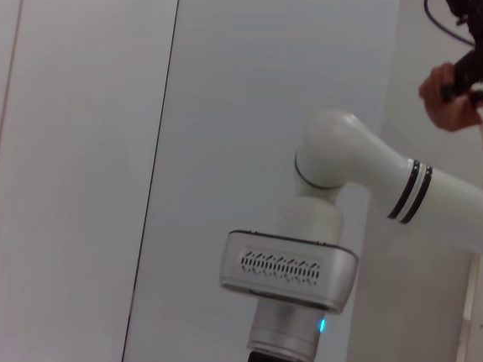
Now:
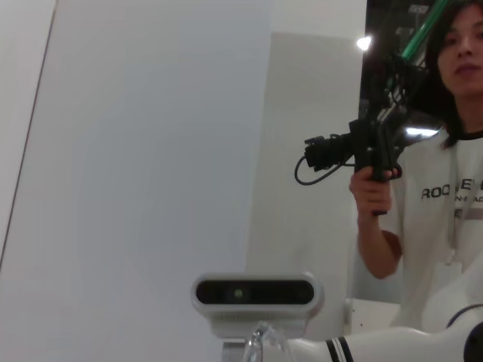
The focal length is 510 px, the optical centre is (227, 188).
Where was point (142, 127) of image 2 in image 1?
[269, 68]
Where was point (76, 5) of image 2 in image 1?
out of view
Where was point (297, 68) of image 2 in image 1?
out of view
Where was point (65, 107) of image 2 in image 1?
[198, 51]
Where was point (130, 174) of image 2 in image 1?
[258, 115]
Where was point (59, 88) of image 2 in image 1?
[192, 33]
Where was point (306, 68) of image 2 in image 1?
out of view
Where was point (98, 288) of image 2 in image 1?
[231, 219]
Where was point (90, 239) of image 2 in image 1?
[223, 176]
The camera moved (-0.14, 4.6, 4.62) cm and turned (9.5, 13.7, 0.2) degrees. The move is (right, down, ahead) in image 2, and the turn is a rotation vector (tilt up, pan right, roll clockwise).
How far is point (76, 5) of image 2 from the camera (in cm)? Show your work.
In image 1: out of view, so can't triangulate
Depth ≈ 93.0 cm
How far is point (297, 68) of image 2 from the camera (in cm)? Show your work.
In image 1: out of view, so can't triangulate
Depth ≈ 207.4 cm
